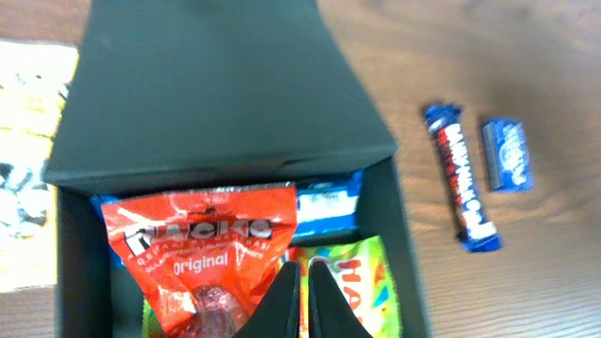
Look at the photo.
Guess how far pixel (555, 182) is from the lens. 353 millimetres
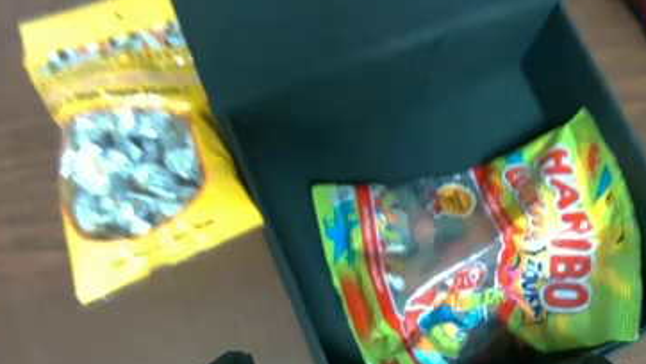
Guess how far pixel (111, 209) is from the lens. 329 millimetres
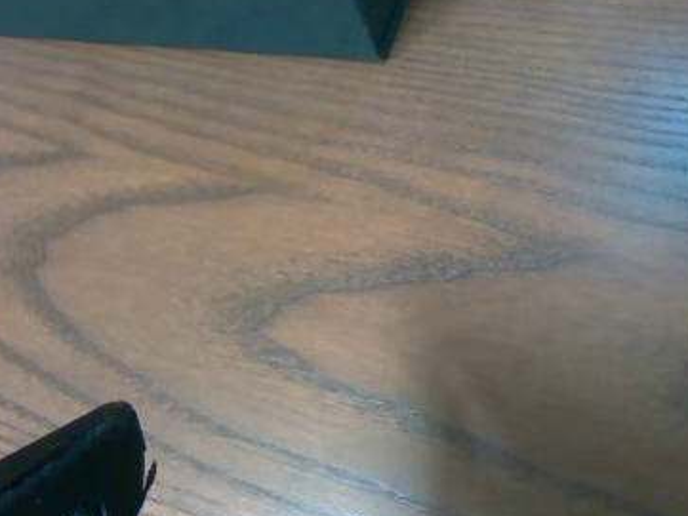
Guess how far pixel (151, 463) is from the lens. 197 millimetres
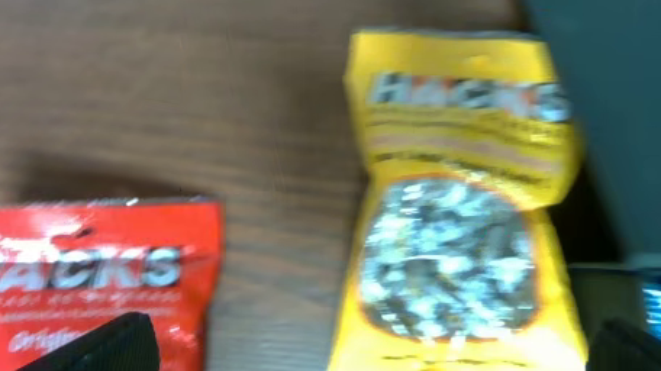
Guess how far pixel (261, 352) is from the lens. 230 millimetres
